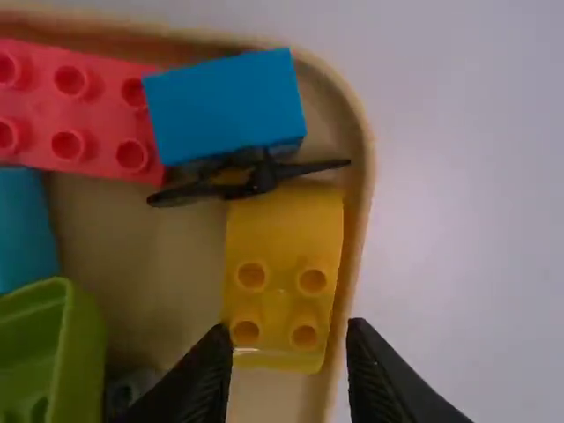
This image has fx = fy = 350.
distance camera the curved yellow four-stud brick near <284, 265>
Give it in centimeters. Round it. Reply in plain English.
That's 9cm.
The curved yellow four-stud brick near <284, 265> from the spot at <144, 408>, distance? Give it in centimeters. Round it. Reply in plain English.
Approximately 5cm.
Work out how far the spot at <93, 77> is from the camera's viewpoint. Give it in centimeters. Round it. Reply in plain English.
Close to 9cm.
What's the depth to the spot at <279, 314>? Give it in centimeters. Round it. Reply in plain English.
Somewhere near 9cm.
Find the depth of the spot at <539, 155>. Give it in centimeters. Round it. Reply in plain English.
Close to 12cm.
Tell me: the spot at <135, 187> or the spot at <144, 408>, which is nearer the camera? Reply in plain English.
Pretty sure it's the spot at <144, 408>.
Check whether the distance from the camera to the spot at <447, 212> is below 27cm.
Yep
